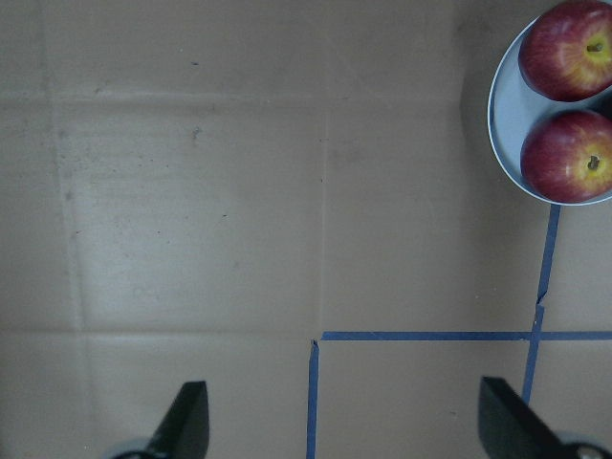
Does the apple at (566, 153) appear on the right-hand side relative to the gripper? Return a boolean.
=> true
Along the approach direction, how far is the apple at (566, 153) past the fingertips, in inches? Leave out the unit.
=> 8.5
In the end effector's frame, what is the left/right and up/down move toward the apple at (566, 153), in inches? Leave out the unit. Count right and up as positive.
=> 7.8, 3.9
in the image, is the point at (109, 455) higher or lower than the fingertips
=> lower
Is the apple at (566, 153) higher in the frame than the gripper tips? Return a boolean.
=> true
